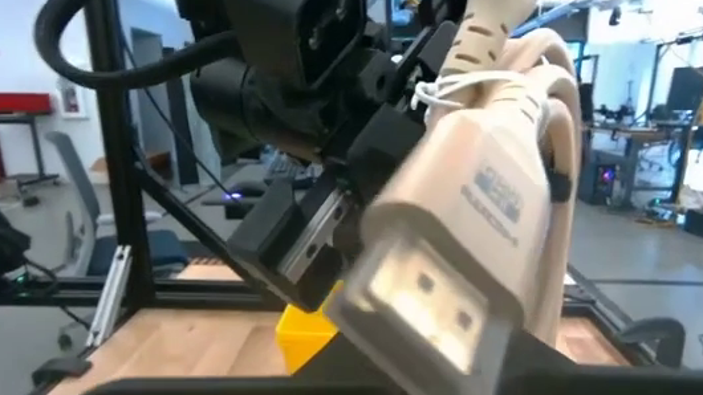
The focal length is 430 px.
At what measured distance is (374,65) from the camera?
193mm

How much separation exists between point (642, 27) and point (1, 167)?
7.093m

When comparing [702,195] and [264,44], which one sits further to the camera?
[702,195]

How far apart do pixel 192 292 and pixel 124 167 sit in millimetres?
232

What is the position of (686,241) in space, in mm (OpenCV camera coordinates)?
(2885, 381, 3522)

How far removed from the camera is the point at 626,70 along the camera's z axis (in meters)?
4.453

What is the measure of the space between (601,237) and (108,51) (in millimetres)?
4045

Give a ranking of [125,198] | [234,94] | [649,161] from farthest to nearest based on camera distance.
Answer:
[649,161]
[125,198]
[234,94]

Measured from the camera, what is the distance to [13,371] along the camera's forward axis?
194.4cm

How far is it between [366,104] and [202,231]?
54.1cm

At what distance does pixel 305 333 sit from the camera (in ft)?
1.625

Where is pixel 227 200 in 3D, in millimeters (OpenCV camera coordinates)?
(-327, 10, 1160)

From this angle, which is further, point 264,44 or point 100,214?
point 100,214

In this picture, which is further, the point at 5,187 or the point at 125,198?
the point at 5,187

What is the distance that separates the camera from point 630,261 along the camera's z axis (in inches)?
123.47

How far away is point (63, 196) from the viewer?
187.92 inches

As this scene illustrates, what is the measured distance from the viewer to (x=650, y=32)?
429.4 cm

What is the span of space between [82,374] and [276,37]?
56.0 centimetres

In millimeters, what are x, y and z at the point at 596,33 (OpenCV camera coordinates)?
(2624, -1753, 4519)

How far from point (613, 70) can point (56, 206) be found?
5.956 m

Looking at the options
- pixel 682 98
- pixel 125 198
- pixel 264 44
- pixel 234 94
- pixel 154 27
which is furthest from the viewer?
pixel 154 27

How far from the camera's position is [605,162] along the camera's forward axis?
14.699ft

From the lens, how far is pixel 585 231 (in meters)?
3.870
